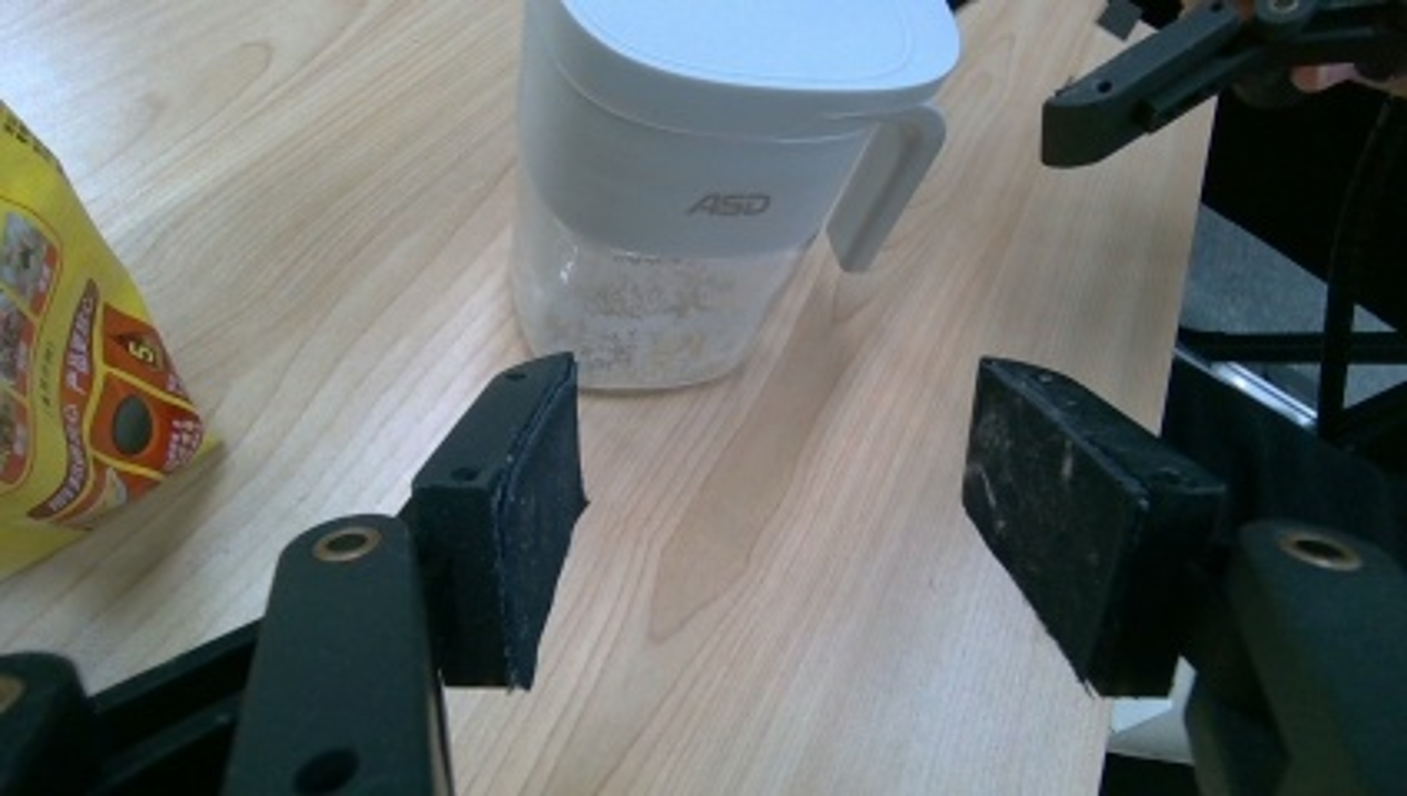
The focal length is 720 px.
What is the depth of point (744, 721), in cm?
18.3
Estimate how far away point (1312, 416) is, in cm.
125.6
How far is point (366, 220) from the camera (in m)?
0.227
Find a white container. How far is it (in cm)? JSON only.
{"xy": [731, 124], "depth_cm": 14.4}
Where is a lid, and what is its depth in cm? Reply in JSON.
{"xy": [744, 67], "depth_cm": 13.9}
